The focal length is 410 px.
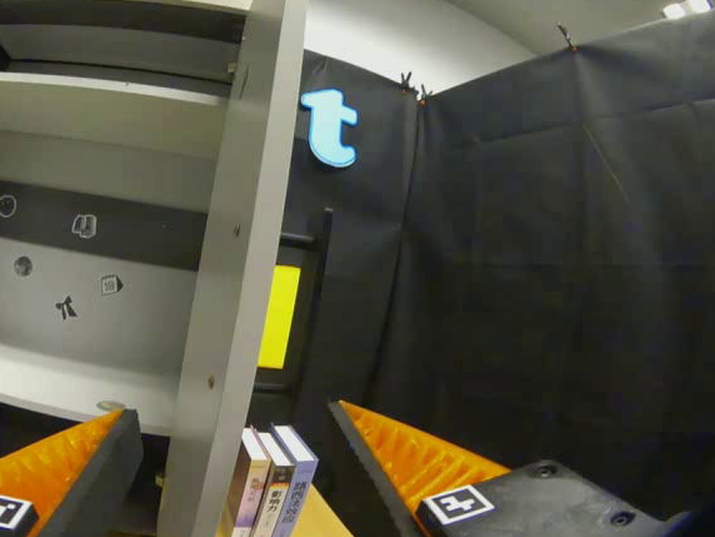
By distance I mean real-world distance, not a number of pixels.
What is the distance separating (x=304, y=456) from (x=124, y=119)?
2.127 ft

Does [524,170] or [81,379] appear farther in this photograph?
[524,170]

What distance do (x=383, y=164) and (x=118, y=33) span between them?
39.84 inches

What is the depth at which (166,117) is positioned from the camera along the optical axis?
0.477m

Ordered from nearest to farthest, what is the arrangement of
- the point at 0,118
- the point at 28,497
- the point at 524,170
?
the point at 28,497 → the point at 0,118 → the point at 524,170

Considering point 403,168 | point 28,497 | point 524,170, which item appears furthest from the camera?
point 403,168

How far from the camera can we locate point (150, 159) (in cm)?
64.7

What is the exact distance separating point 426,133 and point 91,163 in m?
1.167

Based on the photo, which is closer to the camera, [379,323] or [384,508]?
[384,508]

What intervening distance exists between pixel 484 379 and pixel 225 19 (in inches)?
41.23

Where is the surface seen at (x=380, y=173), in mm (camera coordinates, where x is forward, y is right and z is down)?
(1344, 90, -360)

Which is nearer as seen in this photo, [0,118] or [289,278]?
[0,118]

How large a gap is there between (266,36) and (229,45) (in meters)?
0.383

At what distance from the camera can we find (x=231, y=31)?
0.478 metres

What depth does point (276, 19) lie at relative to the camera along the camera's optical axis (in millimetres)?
208

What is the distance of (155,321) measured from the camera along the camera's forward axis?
26.11 inches

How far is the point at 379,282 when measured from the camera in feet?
4.341

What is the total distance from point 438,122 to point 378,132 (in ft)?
0.780

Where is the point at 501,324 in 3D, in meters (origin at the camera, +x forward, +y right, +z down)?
(1.009, 0.389, 0.169)

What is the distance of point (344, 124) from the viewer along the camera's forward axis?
50.38 inches

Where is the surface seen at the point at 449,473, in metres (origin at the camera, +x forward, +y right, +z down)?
(0.098, 0.031, 0.064)

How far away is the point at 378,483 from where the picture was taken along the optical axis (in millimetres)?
97

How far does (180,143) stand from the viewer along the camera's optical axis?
23.71 inches
